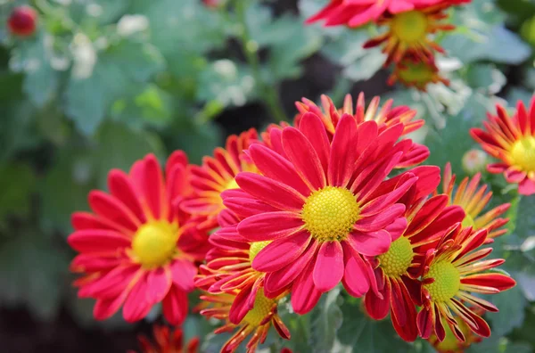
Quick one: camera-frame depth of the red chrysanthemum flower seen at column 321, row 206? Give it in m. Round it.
About 0.23 m

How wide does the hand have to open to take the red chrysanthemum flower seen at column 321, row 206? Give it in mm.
About 52 mm

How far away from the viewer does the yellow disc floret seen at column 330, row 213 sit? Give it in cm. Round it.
About 23 cm

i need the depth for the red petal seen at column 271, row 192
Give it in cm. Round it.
About 23 cm

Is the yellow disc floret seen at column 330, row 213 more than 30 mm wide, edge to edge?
No

